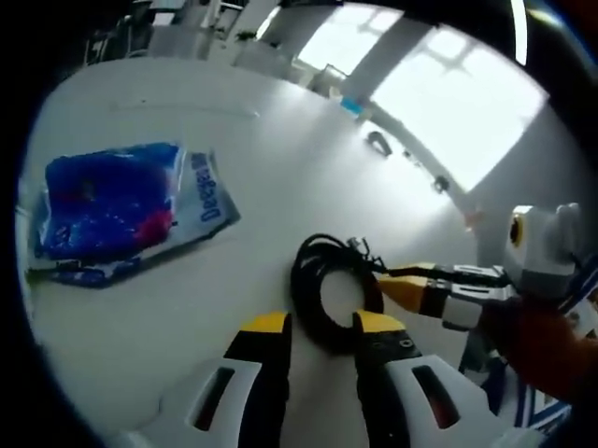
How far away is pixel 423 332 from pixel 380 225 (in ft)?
0.60

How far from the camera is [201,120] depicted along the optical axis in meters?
0.23

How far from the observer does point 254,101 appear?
38.6 cm

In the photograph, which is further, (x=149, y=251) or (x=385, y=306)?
(x=385, y=306)

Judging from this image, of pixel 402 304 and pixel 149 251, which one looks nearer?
pixel 149 251

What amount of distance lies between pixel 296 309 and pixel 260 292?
0.03 metres

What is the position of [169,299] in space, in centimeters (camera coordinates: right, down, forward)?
(-10.0, 4.7, 10.0)

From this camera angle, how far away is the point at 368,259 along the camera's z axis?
213 mm

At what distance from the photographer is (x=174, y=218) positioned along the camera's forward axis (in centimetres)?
12.5

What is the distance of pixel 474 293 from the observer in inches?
4.26

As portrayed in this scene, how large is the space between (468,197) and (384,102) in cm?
152.8

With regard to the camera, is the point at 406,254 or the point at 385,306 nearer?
the point at 385,306

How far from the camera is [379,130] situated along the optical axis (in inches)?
48.92

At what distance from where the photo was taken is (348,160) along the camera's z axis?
1.431 ft

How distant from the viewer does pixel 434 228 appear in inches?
19.94

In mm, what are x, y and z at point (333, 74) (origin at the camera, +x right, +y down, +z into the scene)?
(130, -1368, 1354)

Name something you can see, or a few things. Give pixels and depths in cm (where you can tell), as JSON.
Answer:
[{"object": "blue plastic package", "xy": [117, 209]}, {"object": "white table", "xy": [242, 140], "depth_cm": 25.7}, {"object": "coiled black cable", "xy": [329, 280]}]
